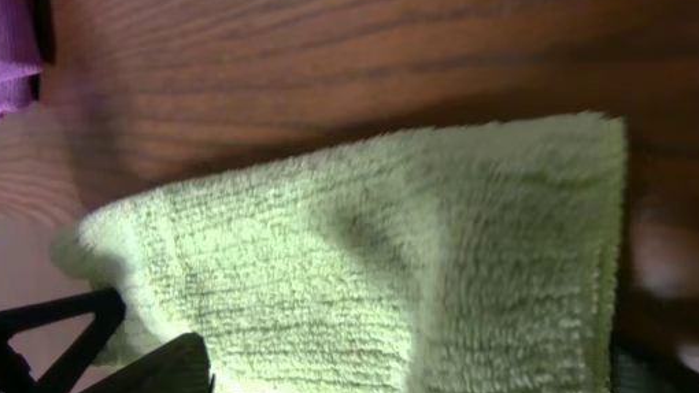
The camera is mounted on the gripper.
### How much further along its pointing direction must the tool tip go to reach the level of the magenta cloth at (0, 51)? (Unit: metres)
0.213

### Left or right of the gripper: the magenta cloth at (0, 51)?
left

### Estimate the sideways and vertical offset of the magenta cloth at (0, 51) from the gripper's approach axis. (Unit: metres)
0.246 to the left, 0.045 up

